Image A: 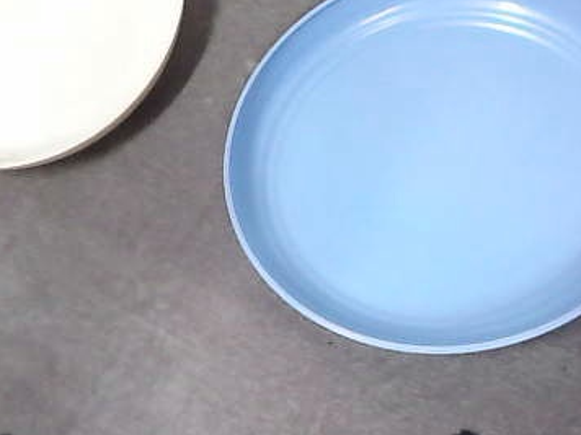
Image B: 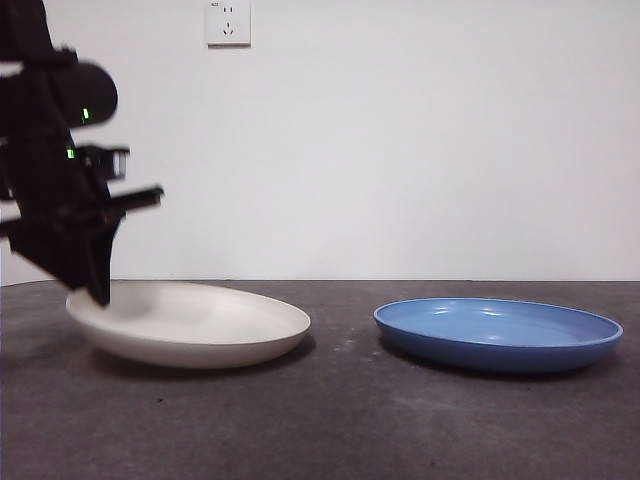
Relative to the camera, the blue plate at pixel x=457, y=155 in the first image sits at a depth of 361 millimeters.
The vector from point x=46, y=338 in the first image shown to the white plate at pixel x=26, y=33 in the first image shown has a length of 196 millimeters.
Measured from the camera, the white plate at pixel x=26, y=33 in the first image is 453 millimeters away.
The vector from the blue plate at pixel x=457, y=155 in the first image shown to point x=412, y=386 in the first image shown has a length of 113 millimeters.
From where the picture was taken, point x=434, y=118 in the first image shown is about 371 millimeters away.
